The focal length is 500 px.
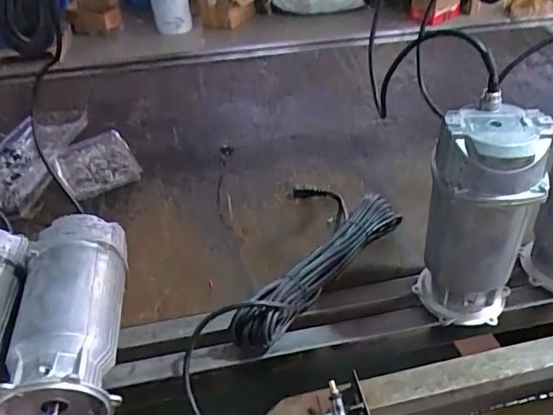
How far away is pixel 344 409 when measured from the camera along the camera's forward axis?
22.90 inches

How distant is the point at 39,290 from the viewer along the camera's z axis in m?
0.654

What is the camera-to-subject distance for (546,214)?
2.369ft

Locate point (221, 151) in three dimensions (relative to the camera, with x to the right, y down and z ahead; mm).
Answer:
(-122, -124, 1104)

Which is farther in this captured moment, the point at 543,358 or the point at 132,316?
the point at 132,316

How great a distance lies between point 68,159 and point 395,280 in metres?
0.740

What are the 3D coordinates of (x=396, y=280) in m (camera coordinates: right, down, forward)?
(0.191, 0.116, 0.780)

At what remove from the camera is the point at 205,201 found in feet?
3.611

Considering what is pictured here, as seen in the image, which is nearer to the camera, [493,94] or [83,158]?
[493,94]

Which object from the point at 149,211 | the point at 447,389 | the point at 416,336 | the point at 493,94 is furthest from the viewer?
the point at 149,211

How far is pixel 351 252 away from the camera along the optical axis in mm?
800

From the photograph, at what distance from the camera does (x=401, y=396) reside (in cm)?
62.5

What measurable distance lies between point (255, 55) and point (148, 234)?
75.2 centimetres

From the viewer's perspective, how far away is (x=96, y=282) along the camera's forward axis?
68.5 centimetres

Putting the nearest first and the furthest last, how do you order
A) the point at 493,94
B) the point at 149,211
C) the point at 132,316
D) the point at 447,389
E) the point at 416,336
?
the point at 493,94, the point at 447,389, the point at 416,336, the point at 132,316, the point at 149,211

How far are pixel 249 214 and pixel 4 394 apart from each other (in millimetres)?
521

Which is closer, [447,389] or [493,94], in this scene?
[493,94]

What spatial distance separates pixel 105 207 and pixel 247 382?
543 mm

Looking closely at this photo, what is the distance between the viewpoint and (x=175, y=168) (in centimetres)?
114.0

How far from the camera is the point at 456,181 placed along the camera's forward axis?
1.827 ft

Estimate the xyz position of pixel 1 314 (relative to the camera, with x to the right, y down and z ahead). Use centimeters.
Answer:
(-37.1, 14.5, 69.6)

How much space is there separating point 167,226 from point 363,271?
44.6 centimetres

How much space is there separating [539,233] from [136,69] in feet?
3.922
